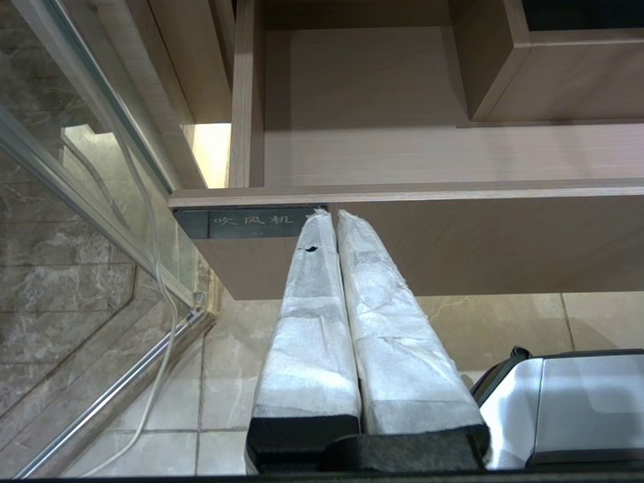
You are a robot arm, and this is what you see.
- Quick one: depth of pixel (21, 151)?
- ~10.2 in
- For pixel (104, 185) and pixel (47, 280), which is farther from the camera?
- Pixel (47, 280)
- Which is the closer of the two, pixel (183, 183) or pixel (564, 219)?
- Pixel (564, 219)
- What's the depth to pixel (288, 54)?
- ~21.4 in
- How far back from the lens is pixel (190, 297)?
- ~23.7 in
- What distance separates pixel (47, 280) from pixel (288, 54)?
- ~19.0 in
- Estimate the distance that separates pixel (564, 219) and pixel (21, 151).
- ~14.1 in
